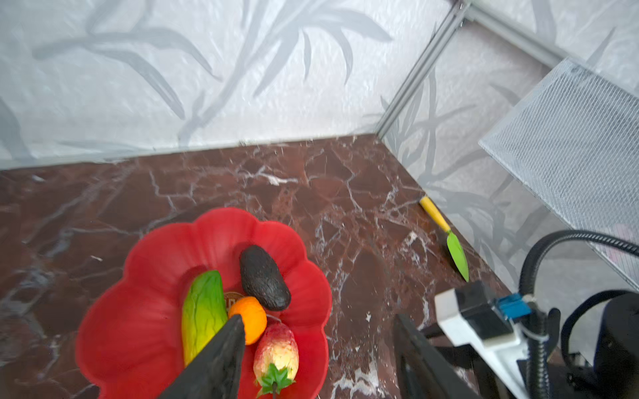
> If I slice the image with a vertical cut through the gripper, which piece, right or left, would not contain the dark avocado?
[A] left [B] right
[B]
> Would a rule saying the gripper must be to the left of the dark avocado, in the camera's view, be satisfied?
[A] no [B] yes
[A]
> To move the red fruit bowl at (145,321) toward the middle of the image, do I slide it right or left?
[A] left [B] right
[B]
